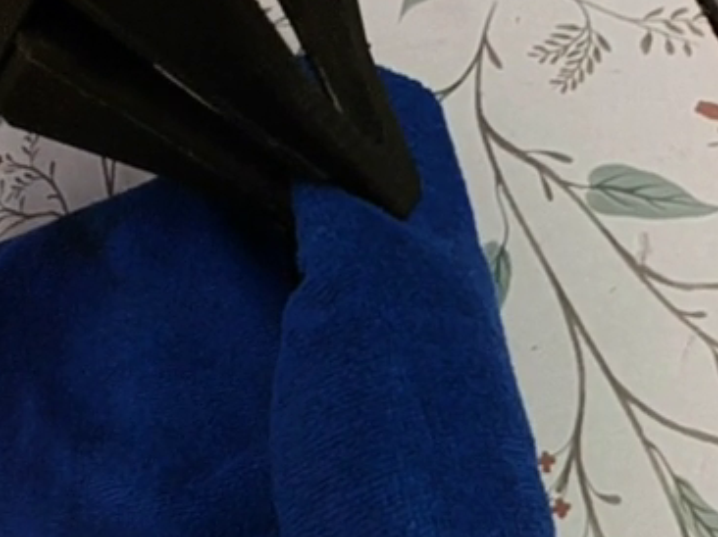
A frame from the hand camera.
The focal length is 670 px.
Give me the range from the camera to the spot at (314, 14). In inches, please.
5.2 inches
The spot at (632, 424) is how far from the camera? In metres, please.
0.129 metres
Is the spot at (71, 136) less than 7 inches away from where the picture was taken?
yes
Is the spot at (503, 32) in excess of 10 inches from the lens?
no
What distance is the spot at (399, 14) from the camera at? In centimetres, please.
19.6 centimetres
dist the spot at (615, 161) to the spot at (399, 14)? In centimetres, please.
8.4 centimetres
